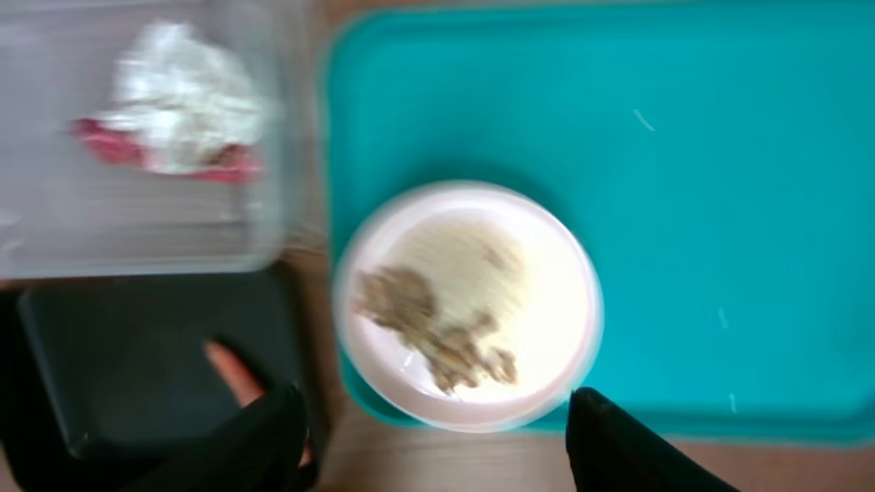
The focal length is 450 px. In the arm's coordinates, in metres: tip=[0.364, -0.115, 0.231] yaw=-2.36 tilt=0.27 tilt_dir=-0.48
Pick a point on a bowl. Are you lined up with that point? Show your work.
Bowl: at (447, 220)
Where the gripper would land: (464, 231)
Error right in the image ≈ -0.012 m
Error up in the image ≈ 0.008 m
Image right, in the arm's axes = (cos(yaw), sin(yaw)) = (cos(-2.36), sin(-2.36)) = (-0.710, -0.704)
Image up, in the arm's axes = (-sin(yaw), cos(yaw)) = (0.704, -0.710)
Move = error right × image right + error up × image up = -0.012 × (-0.710, -0.704) + 0.008 × (0.704, -0.710) = (0.014, 0.003) m
Goal = tip + move = (0.364, -0.115) + (0.014, 0.003) = (0.378, -0.112) m
Length of the move = √(0.014² + 0.003²) = 0.014 m
Lined up (within 0.02 m)? 0.014 < 0.02, so yes
